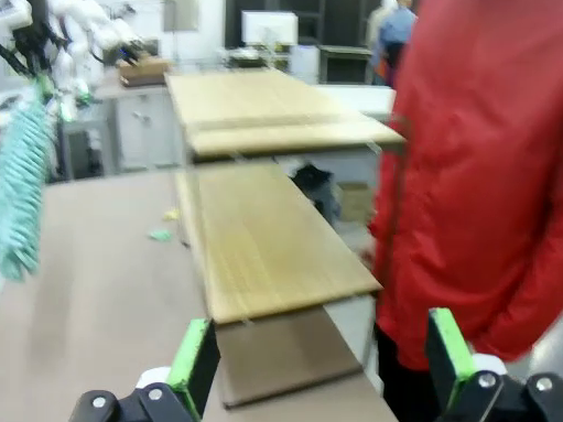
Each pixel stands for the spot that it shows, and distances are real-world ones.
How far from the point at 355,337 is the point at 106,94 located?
71.77 inches

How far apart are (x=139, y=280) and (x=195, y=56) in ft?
19.354

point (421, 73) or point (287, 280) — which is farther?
point (421, 73)

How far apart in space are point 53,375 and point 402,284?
0.595 m

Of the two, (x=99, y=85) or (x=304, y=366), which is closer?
(x=304, y=366)

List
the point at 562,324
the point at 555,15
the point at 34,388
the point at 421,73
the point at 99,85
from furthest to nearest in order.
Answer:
the point at 99,85 → the point at 562,324 → the point at 421,73 → the point at 34,388 → the point at 555,15

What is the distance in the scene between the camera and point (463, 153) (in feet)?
1.672

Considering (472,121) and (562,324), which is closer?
(472,121)

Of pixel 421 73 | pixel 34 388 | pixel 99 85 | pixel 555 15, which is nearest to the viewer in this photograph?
pixel 555 15

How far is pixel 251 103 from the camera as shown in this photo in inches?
18.38

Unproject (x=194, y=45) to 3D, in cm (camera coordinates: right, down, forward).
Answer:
(-139.9, -259.8, 580.4)

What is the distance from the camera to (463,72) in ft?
1.659

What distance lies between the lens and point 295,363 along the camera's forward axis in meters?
0.554

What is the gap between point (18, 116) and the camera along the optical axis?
1.739 ft

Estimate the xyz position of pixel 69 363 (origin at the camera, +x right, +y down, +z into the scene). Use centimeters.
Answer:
(-32.5, 23.0, 51.6)

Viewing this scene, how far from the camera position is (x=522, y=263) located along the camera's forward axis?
0.514 meters

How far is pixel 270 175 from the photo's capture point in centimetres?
73.0

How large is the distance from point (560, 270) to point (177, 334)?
57.1 centimetres

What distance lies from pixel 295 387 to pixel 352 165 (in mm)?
2836

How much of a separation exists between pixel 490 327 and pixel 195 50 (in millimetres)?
6193

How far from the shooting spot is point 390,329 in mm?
737

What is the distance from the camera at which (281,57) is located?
17.640 feet

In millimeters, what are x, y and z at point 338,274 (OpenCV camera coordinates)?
(70, 78, 478)
